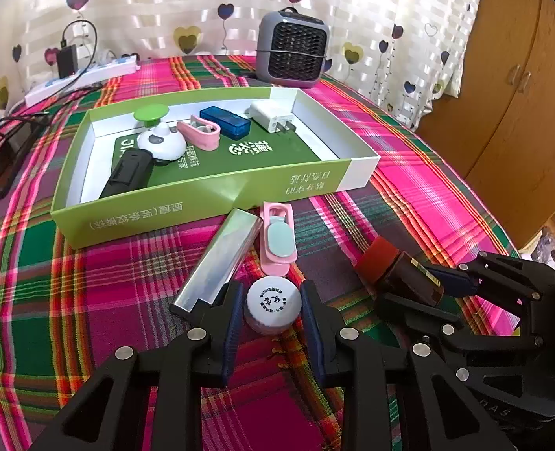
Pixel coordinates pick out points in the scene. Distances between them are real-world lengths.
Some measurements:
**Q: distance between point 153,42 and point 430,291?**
25.0 inches

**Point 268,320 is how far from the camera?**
4.1 inches

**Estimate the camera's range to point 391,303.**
4.7 inches

